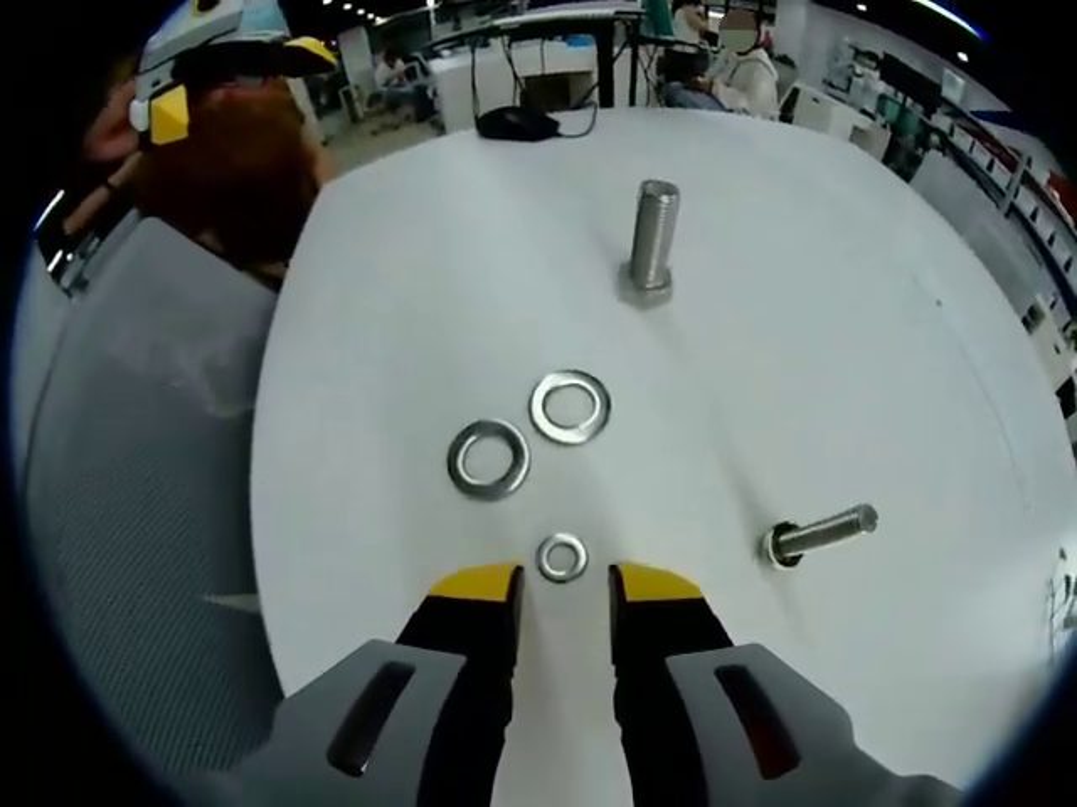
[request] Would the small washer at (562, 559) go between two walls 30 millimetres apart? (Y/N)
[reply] Y
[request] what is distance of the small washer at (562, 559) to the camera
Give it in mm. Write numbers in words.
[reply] one hundred twenty-nine millimetres
